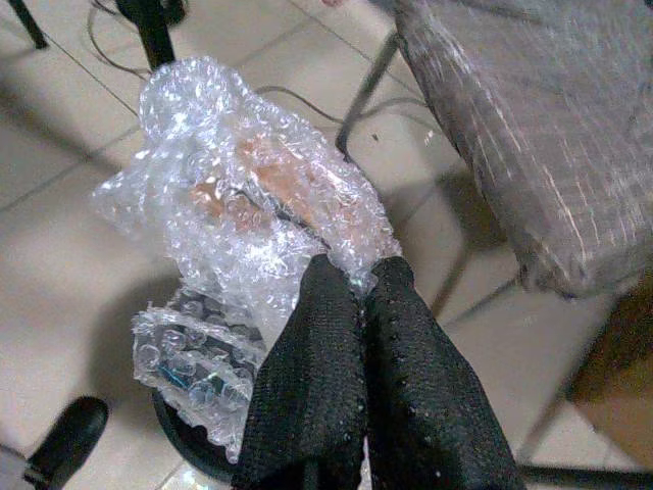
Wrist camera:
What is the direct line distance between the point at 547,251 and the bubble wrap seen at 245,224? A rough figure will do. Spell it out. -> Thirty-six centimetres
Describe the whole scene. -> A pair of black gripper fingers reaches toward crumpled clear bubble wrap, with more of it in a dark, round-edged container below. To the right is a grey cushioned surface covered in wrinkled clear plastic, standing near thin dark metal legs. The floor is pale tile, with a dark cable running across it.
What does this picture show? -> Two dark, textured gripper fingers are at a bundle of clear bubble wrap above a pale tiled floor.
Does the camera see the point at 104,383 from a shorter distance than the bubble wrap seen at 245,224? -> No
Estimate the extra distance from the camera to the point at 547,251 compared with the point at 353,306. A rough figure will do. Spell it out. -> Thirty-two centimetres
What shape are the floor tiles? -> They are four-sided with straight edges.
